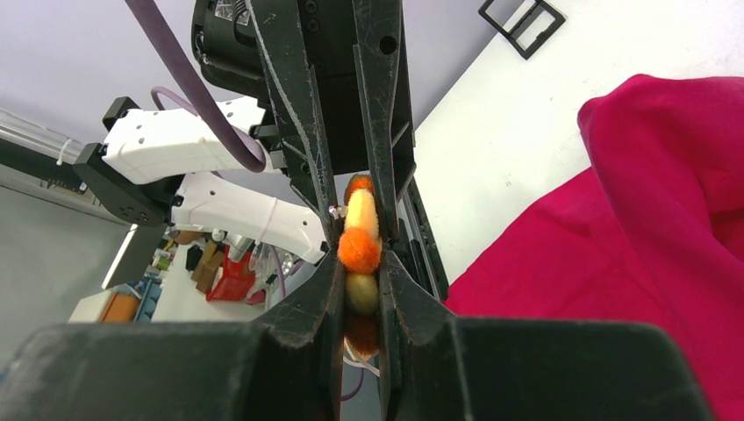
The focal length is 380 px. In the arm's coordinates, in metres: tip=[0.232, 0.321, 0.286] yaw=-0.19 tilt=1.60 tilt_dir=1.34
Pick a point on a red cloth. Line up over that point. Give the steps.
Red cloth: pixel (662, 149)
Going straight down, the gripper lands at: (361, 256)
Error right in the picture: about 0.091 m
Error up in the picture: about 0.109 m
Picture right, in the arm's axes = (cos(yaw), sin(yaw)) = (cos(-0.19), sin(-0.19)) = (0.982, -0.189)
Picture up, in the arm's axes = (-sin(yaw), cos(yaw)) = (0.189, 0.982)
Move = error right * picture right + error up * picture up = 0.091 * (0.982, -0.189) + 0.109 * (0.189, 0.982) = (0.110, 0.090) m
Target = tip + move = (0.232, 0.321) + (0.110, 0.090) = (0.342, 0.411) m
Distance to move = sqrt(0.110^2 + 0.090^2) = 0.142 m
Lined up already (within 0.02 m)? 0.142 >= 0.02, so no
